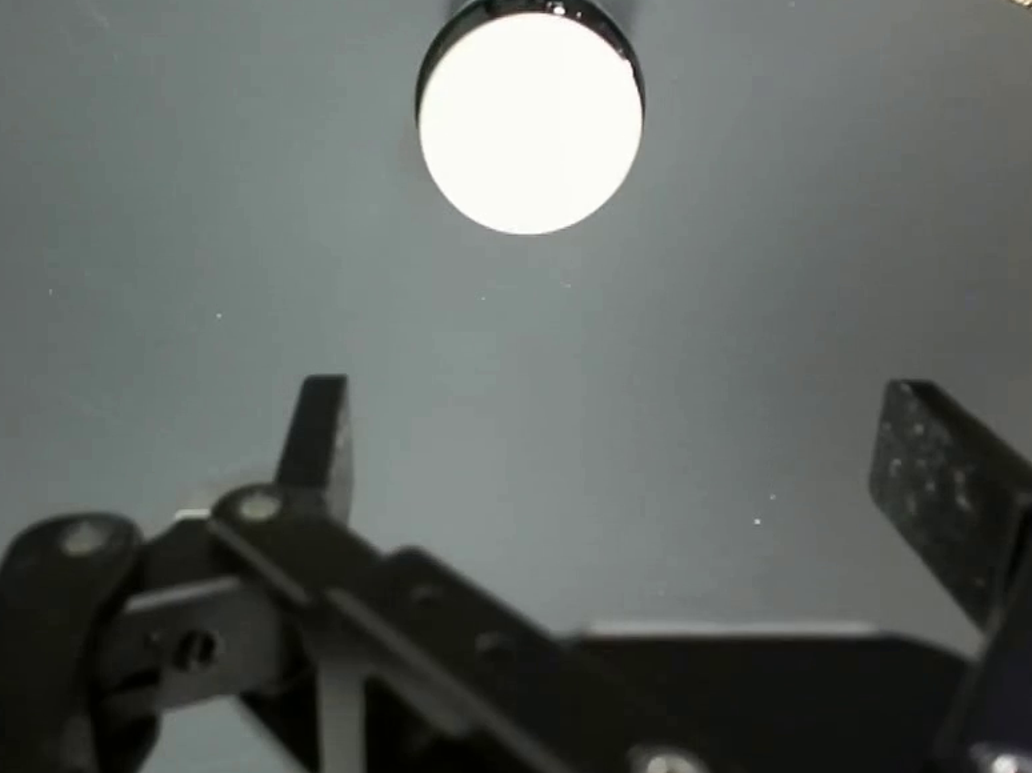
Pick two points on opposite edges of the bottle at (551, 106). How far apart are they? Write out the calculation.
Real span ≈ 5.7 cm
Opposite edges: (415, 106), (643, 106)
Span in the image = 643 − 415 = 228 px
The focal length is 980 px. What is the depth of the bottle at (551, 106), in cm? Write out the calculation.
Distance = focal length × real span / span in the image = 980 × 5.7 / 228 = 24.5 cm
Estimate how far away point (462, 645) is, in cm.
8.5
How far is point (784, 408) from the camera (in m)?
0.390
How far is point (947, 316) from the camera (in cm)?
37.0
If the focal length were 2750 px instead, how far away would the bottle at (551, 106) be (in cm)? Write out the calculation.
Distance = focal length × real span / span in the image = 2750 × 5.7 / 228 = 68.8 cm
